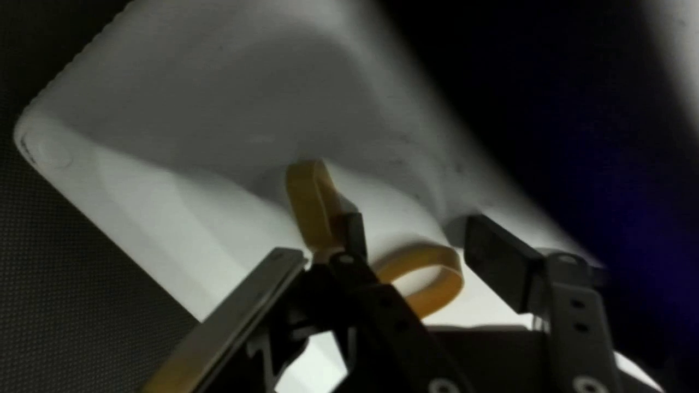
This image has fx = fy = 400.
From the camera's viewpoint, the farther of the spot at pixel (141, 222) and the spot at pixel (403, 66) is the spot at pixel (141, 222).
The estimated depth of the spot at pixel (178, 239) from the camera is 7.3 inches.
Looking through the camera, the spot at pixel (55, 337) is about 6.9 inches away.
In this image, the depth of the spot at pixel (361, 40) is roughly 5.2 inches.
In this image, the depth of the spot at pixel (266, 141) is roughly 6.1 inches.
The spot at pixel (155, 166) is at a depth of 6.5 inches.
